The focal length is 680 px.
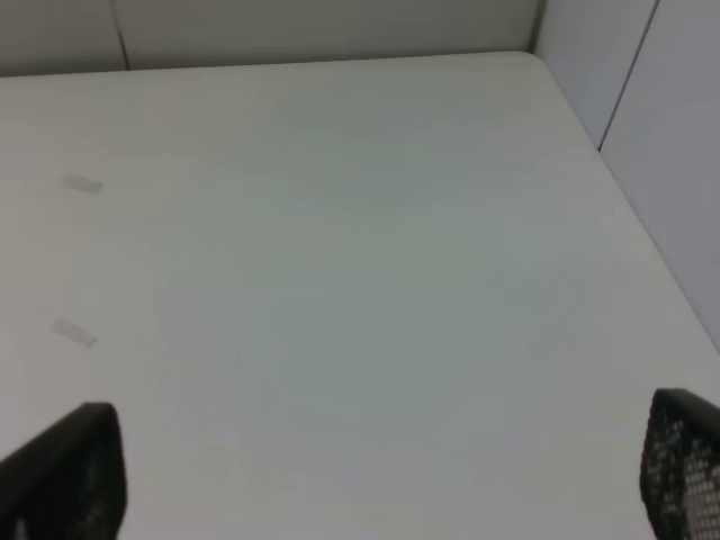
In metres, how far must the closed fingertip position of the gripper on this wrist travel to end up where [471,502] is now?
0.287

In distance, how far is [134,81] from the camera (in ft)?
2.083

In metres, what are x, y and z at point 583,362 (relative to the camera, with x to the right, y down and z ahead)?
(0.145, 0.060, 0.450)

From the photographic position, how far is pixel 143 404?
41.3 cm

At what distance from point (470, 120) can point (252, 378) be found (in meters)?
0.327

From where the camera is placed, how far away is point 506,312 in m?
0.476

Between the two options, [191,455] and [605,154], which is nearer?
[191,455]

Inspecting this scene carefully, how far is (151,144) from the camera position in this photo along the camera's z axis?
576 mm

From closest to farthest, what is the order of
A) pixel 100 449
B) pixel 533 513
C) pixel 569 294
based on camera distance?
pixel 100 449
pixel 533 513
pixel 569 294

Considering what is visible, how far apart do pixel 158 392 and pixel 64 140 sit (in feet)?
0.875

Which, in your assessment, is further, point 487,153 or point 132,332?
point 487,153

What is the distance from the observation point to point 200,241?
0.505 meters

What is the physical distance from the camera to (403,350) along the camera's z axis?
45.0cm

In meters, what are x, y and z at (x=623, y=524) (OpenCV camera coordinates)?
(0.143, 0.139, 0.378)

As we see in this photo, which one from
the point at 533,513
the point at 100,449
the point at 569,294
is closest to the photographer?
the point at 100,449

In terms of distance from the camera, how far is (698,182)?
1.527 feet

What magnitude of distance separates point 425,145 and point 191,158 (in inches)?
7.82

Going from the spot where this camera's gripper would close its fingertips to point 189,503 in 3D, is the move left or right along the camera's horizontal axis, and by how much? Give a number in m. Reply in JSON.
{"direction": "left", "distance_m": 0.096}

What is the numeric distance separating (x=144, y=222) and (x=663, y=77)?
39.1 cm

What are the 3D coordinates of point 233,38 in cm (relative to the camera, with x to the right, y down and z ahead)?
(-12.1, -21.9, 65.1)

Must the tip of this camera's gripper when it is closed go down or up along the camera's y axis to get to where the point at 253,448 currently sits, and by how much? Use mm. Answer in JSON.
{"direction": "down", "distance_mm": 73}

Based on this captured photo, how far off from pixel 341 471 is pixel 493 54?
1.569 feet

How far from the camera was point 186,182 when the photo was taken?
21.54 inches

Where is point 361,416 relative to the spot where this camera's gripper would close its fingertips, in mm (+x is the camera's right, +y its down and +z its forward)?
(-3, 58, 295)

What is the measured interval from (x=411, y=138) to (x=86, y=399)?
1.116 feet

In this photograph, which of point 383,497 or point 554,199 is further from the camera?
point 554,199

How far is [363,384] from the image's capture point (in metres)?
0.431
